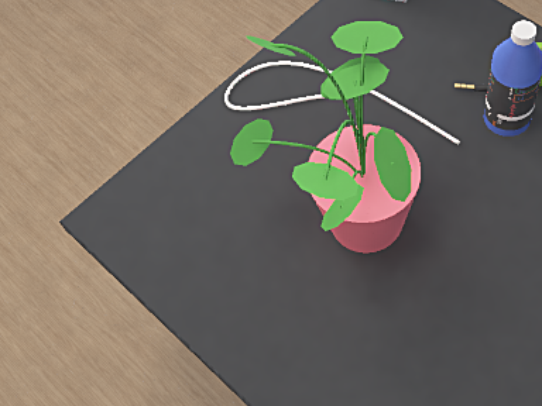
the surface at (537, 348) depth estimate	1.036 metres
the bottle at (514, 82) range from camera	1.081 metres
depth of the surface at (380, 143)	0.832 metres
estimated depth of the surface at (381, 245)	1.112 metres
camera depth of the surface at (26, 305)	1.887 metres
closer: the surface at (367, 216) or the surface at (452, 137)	the surface at (367, 216)
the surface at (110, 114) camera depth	2.113 metres
